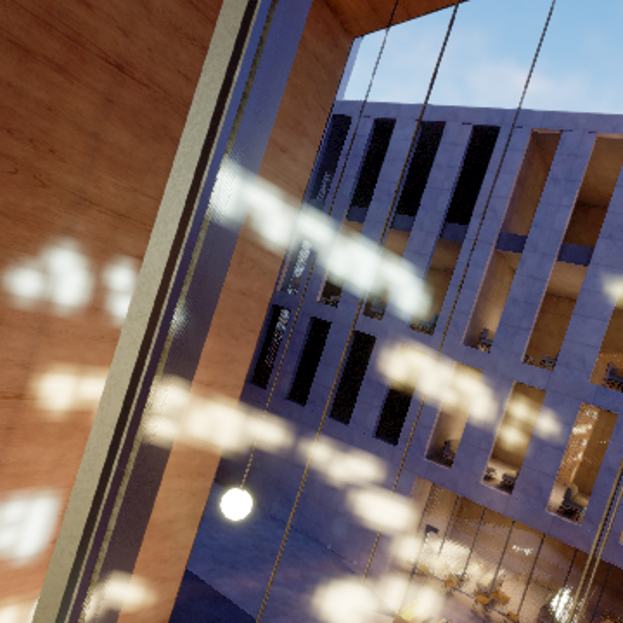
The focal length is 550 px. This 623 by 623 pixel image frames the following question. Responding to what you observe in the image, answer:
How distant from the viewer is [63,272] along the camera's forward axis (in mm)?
3300

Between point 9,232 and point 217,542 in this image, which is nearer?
point 9,232

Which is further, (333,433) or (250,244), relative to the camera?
(333,433)

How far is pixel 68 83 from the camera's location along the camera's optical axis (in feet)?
10.1

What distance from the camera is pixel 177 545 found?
4.71 metres

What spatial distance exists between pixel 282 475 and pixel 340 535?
318 cm

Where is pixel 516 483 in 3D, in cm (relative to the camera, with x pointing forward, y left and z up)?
(1648, -623, -527)

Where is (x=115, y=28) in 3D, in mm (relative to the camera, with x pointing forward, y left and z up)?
(3217, 1101, 1577)

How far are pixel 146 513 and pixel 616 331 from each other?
24197 mm

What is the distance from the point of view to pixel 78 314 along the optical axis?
3442mm

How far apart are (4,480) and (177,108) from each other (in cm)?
255

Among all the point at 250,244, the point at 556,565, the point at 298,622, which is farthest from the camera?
the point at 556,565

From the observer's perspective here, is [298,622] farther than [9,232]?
Yes

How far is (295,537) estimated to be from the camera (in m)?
19.4

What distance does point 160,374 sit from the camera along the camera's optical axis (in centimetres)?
134

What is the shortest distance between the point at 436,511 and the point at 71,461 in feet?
65.1

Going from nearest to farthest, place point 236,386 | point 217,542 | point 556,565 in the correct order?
point 236,386 → point 217,542 → point 556,565

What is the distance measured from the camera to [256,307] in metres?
4.78

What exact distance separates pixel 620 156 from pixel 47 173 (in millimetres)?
19502

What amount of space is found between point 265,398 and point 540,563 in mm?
13000

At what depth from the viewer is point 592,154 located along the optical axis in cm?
1878

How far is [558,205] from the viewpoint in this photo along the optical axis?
57.2ft

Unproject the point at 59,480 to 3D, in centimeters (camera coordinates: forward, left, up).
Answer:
(361, 166, -112)
